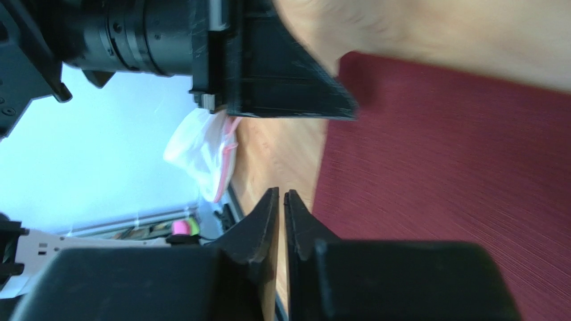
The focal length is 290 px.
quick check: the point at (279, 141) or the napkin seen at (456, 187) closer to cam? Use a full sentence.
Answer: Measured from the camera, the closer of the point at (279, 141) and the napkin seen at (456, 187) is the napkin seen at (456, 187).
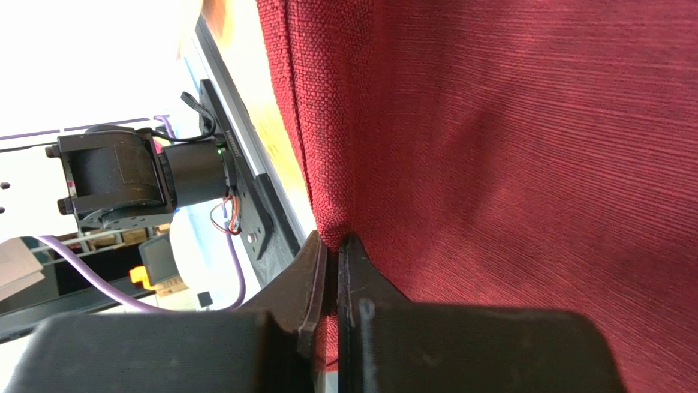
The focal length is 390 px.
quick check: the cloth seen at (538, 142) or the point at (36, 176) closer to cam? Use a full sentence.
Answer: Measured from the camera, the closer of the cloth seen at (538, 142) and the point at (36, 176) is the cloth seen at (538, 142).
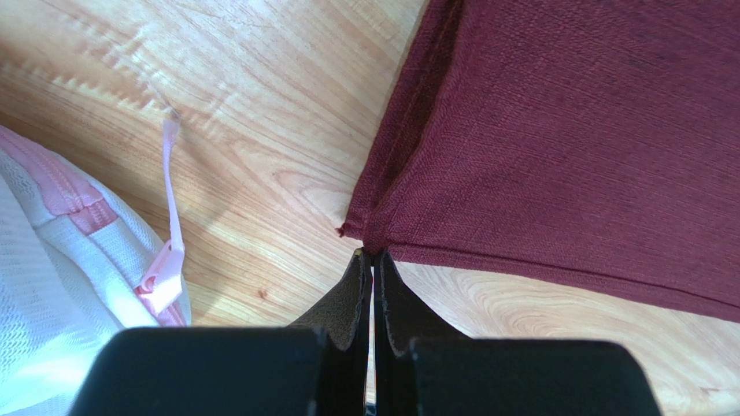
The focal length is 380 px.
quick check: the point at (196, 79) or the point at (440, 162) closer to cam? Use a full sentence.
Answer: Measured from the camera, the closer of the point at (196, 79) and the point at (440, 162) is the point at (196, 79).
